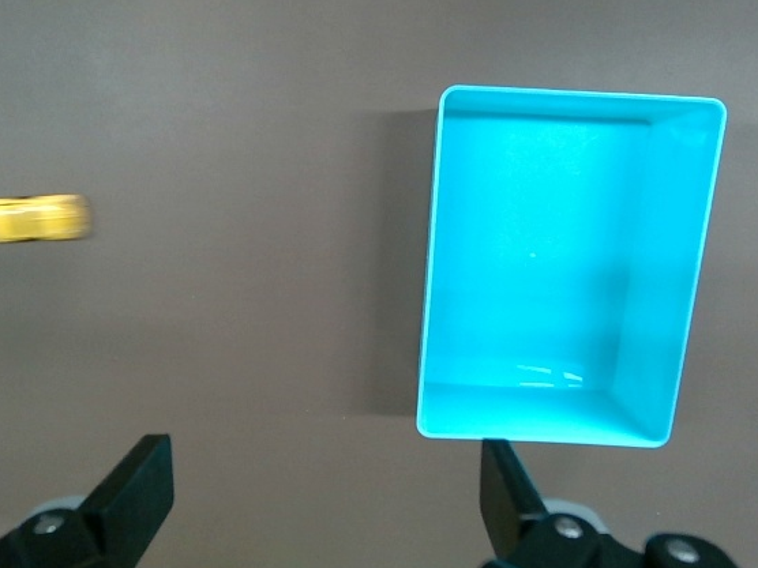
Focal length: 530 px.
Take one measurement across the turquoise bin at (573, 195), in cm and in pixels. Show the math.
Real size ≈ 25.2 cm
Opposite edges: (429, 258), (698, 276)
Size in the image = √((698 - 429)² + (276 - 258)²) = 270 px
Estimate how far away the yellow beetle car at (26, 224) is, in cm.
56.7
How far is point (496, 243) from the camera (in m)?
0.56
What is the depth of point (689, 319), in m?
0.48
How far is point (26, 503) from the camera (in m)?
0.63
